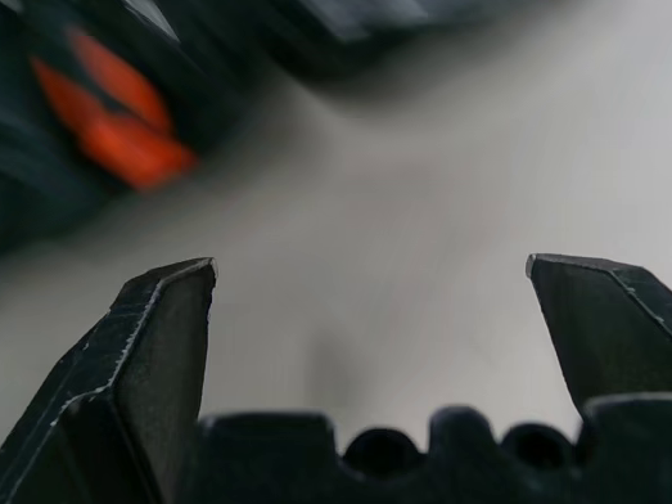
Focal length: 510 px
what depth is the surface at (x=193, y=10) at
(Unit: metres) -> 0.152 metres
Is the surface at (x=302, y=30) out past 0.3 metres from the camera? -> No
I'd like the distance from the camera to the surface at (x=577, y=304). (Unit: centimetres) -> 8.5 centimetres
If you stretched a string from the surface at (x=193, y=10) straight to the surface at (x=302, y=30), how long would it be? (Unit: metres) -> 0.035 metres
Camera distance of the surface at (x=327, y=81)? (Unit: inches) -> 6.8 inches
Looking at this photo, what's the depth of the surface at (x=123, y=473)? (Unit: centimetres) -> 6.0 centimetres
